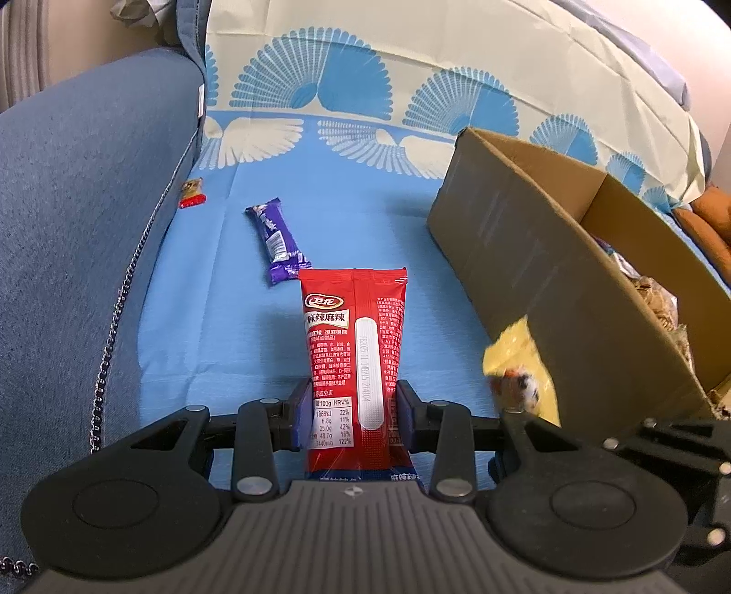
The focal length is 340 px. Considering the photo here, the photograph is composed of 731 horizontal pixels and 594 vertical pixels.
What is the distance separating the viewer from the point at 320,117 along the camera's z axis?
0.514 m

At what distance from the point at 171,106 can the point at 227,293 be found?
0.230 metres

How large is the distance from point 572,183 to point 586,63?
50.0 centimetres

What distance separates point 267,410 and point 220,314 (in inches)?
6.82

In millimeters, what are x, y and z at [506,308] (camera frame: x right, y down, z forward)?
(124, 3, 264)

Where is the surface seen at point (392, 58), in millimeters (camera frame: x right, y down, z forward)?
(61, -425, 474)

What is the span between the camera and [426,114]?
1.797ft

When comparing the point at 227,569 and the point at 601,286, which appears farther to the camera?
the point at 601,286

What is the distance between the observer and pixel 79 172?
0.137 metres

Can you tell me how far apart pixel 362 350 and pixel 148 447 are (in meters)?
0.102

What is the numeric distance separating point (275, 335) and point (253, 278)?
0.063m

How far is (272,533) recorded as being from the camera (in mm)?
47

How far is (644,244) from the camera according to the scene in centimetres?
33.4

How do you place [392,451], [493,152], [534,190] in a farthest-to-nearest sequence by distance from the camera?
[493,152] → [534,190] → [392,451]

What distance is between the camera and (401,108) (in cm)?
53.2

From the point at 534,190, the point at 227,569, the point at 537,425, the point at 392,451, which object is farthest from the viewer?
the point at 534,190

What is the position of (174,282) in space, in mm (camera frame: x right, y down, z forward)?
(-156, -19, 261)

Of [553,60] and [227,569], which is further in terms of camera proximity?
[553,60]

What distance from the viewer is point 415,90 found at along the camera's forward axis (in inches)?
20.33

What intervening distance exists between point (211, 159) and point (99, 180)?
0.996ft

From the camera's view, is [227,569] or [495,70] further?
[495,70]

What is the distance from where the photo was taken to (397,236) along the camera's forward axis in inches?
14.33

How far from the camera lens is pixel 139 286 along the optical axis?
231 mm
